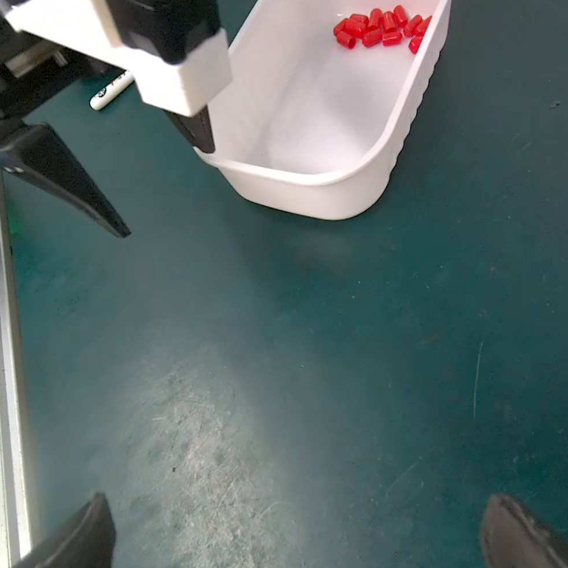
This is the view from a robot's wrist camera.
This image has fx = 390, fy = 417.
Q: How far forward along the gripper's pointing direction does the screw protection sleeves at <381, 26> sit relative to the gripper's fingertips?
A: 0.395 m
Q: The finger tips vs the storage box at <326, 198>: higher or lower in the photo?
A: lower
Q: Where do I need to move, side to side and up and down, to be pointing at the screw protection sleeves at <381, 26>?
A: right 0.086 m / up 0.147 m
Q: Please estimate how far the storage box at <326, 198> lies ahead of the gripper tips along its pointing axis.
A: 0.222 m
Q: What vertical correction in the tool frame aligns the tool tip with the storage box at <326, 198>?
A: up 0.026 m
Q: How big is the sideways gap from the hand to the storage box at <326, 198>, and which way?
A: right 0.024 m
